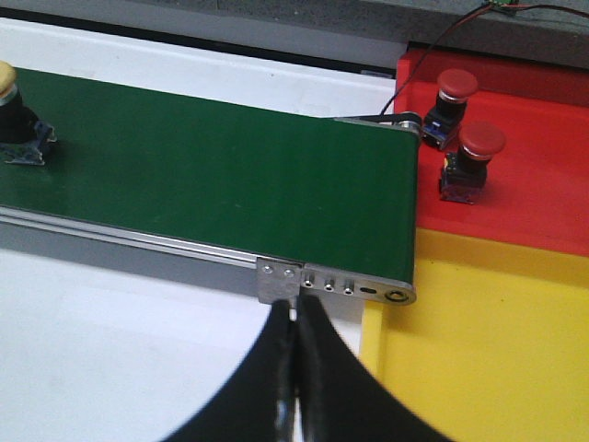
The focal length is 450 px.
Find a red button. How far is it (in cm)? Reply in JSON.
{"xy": [458, 83], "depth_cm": 42.9}
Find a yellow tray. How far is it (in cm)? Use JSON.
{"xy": [485, 356], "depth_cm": 35.3}
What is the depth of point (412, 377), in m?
0.342
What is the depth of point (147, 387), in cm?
33.3
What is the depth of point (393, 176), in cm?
36.8
